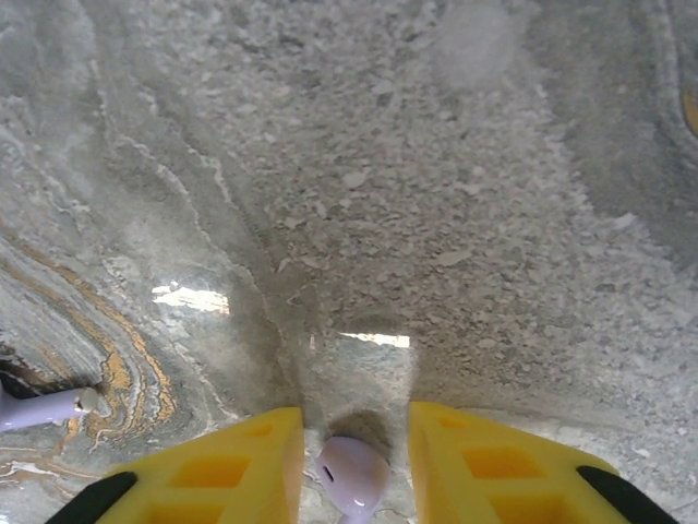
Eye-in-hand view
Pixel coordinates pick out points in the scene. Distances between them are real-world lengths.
Q: How much is the distance from the point at x=422, y=350 to the point at x=290, y=103?
A: about 5.3 cm
Q: Can you tell me which is farther away, the point at x=428, y=442 or the point at x=349, y=438?
A: the point at x=349, y=438
Q: Out of the point at x=422, y=350 and the point at x=540, y=57, which one is the farther away?
A: the point at x=422, y=350
Q: Guess how far the point at x=612, y=402 is from the lens.
A: about 9.0 cm
Q: need distance the point at x=540, y=57 to the point at x=422, y=205
A: about 2.8 cm
